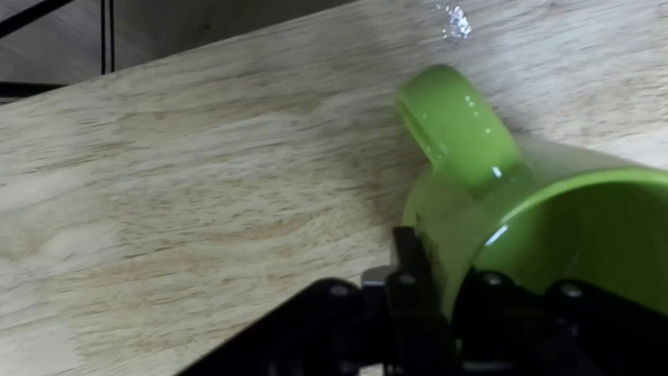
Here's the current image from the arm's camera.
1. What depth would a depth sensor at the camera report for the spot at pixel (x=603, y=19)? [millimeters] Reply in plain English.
The spot at pixel (x=603, y=19) sits about 207 mm away.
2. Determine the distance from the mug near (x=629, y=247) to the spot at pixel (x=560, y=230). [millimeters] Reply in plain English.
roughly 30 mm
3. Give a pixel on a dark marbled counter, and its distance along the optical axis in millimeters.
I can't find the dark marbled counter in this picture.
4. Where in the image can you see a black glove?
I don't see the black glove anywhere in the frame.
